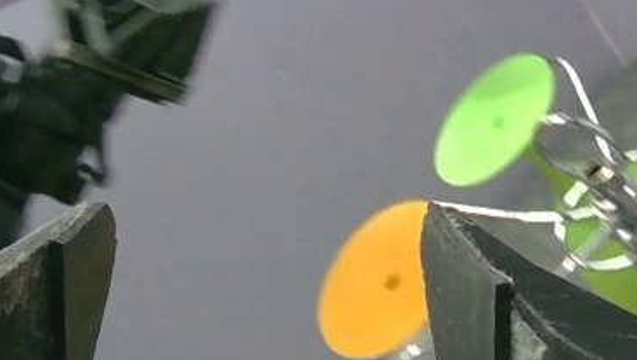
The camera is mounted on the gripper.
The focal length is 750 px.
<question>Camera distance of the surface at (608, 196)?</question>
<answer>0.278 meters.</answer>
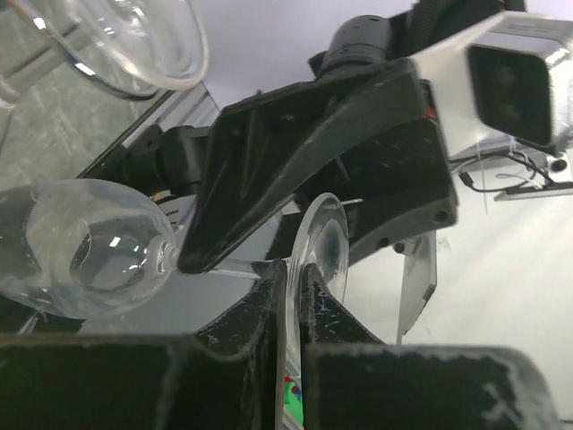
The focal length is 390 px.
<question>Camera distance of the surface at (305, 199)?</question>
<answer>0.218 meters.</answer>
